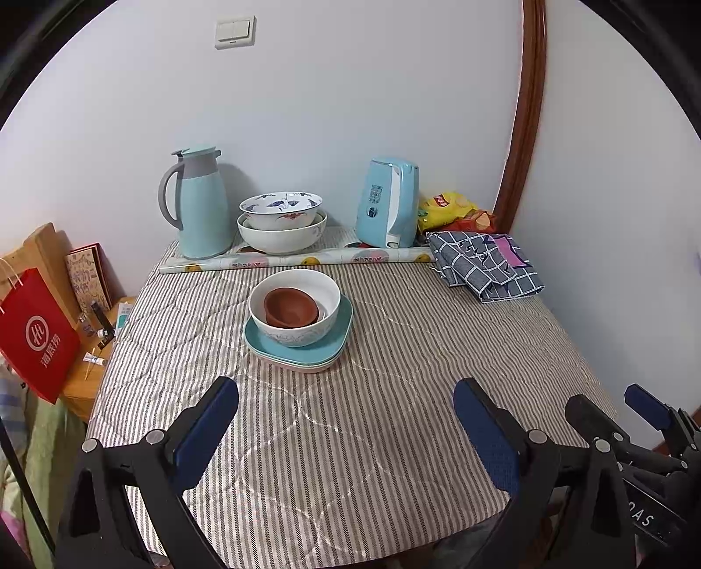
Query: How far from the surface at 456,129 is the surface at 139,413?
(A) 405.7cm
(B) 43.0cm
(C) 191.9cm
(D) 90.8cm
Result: D
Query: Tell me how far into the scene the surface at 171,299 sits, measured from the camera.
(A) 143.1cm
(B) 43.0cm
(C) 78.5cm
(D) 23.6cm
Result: B
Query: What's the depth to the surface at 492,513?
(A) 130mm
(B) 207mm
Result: B
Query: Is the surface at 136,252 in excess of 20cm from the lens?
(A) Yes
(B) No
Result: A
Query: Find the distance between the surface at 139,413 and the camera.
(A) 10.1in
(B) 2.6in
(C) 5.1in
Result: A
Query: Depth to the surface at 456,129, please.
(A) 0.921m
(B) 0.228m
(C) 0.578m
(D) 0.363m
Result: C
